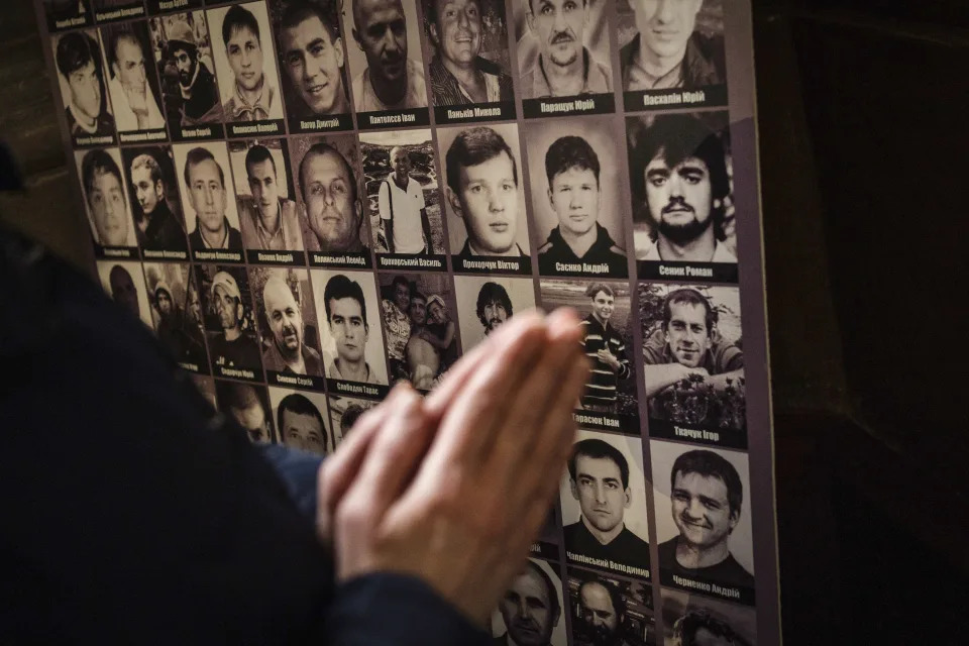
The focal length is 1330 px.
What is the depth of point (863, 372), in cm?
121.3
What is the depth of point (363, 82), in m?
1.096
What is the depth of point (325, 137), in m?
1.137
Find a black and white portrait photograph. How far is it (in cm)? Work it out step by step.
Location: (682, 195)
Edges: (672, 114), (690, 276)
Size in the image = √((690 - 672)² + (276 - 114)²) = 163 px
Real size ≈ 12.0 cm
Depth = focal length · real size / size in the image = 1330 · 12.0 / 163 = 97.9 cm
